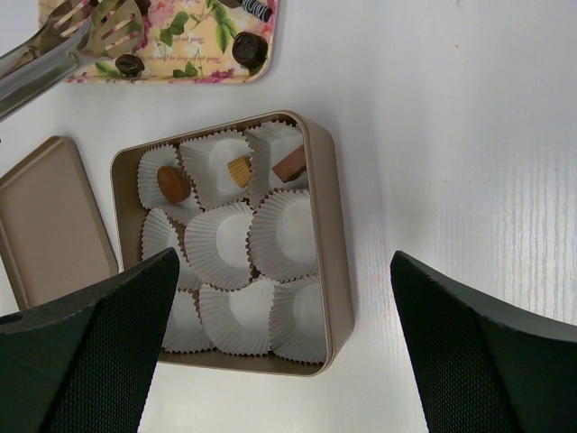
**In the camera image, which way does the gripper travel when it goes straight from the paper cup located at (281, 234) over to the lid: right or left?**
left

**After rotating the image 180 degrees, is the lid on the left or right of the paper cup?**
right

